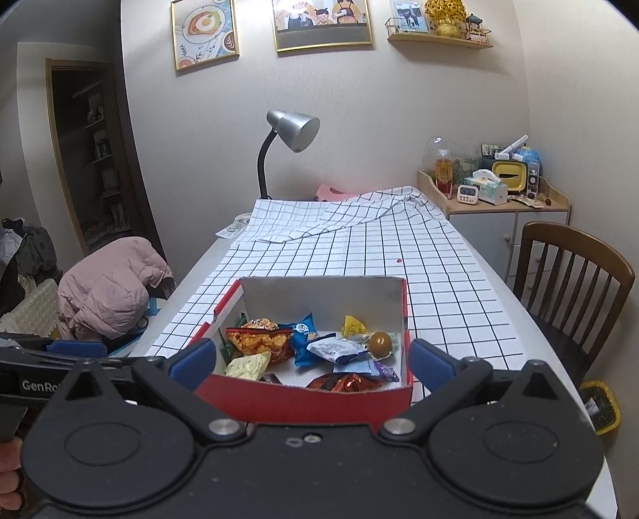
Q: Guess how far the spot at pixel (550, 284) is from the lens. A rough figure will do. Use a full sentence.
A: The distance from the camera to the spot at pixel (550, 284) comes out to 31 inches.
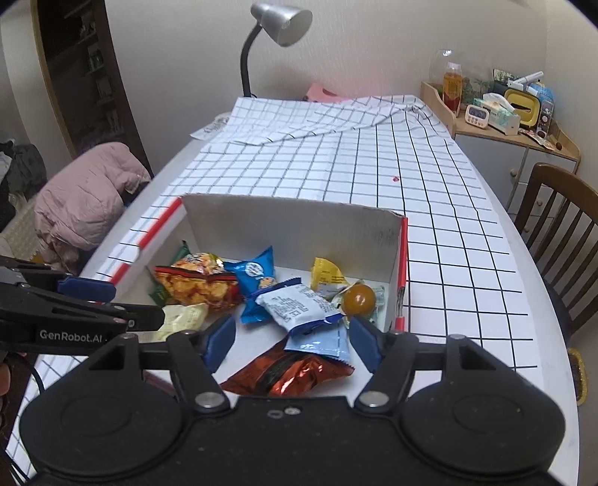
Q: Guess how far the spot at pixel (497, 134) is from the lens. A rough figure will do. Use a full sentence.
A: The distance from the camera to the spot at pixel (497, 134) comes out to 25 inches.
